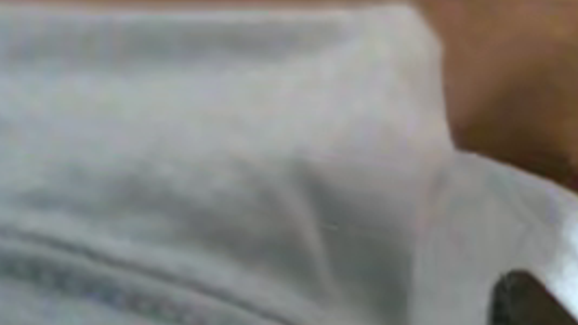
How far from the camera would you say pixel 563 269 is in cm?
21.0

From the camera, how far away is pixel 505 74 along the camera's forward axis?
249 mm

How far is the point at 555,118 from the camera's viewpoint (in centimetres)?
23.3

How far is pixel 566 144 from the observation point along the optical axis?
0.754 ft

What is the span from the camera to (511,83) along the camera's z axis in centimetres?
24.7

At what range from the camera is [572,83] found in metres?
0.230

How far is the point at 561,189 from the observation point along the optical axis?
0.735ft
